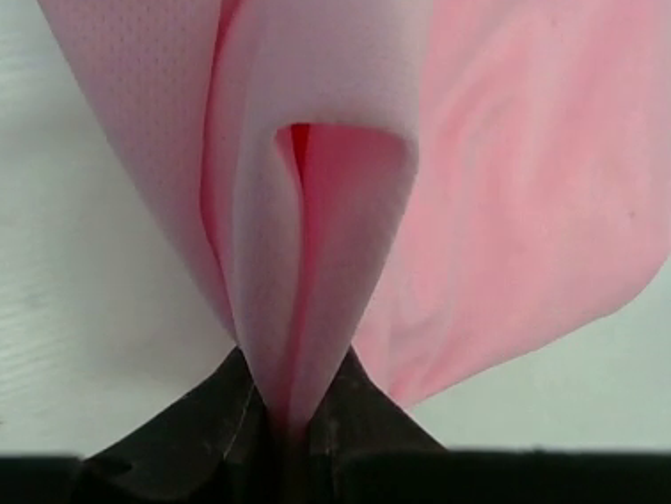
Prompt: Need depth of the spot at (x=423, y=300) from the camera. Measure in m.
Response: It's roughly 0.238 metres from the lens.

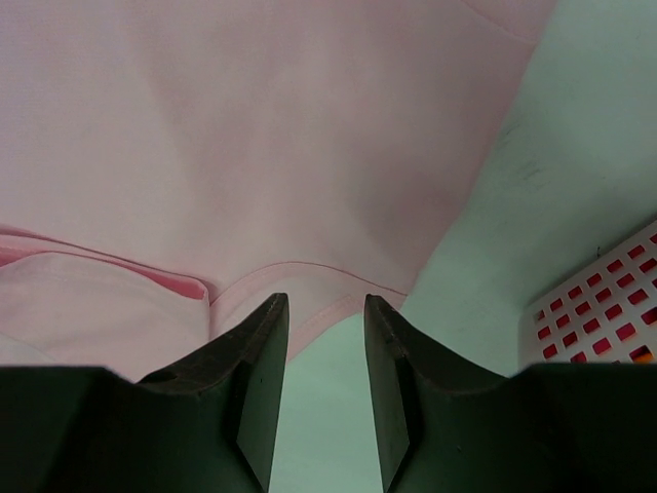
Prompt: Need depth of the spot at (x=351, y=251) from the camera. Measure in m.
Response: It's roughly 0.214 metres from the lens.

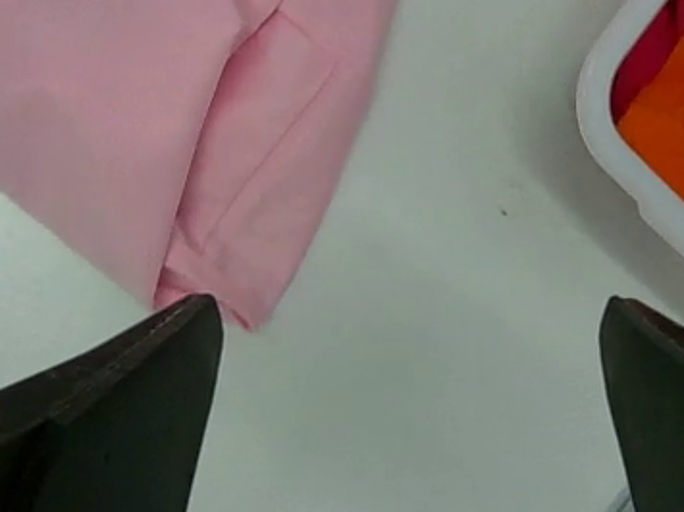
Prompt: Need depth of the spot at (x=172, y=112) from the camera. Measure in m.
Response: It's roughly 0.344 metres from the lens.

